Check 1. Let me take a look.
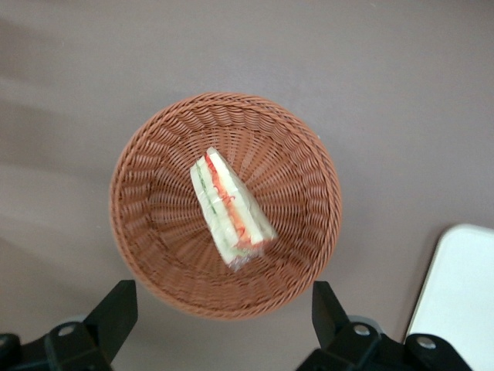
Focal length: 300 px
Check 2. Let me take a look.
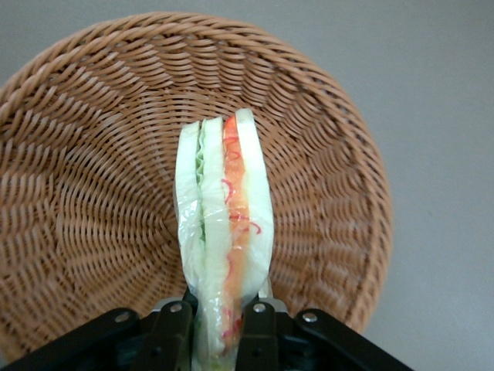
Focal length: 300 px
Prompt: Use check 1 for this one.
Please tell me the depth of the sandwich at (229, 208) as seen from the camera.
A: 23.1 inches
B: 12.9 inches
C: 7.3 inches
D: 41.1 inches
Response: B

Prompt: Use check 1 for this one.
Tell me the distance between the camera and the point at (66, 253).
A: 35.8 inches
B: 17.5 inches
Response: B

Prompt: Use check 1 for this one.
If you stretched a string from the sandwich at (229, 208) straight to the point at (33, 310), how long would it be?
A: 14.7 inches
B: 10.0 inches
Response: A

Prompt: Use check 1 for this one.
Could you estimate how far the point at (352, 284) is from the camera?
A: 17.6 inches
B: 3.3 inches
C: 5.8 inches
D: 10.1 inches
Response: A

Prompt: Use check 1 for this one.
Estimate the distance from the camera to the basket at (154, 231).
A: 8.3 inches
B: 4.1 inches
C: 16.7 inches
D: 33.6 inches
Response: C

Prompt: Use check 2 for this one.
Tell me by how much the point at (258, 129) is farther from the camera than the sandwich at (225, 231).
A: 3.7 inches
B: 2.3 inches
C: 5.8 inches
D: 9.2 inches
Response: A

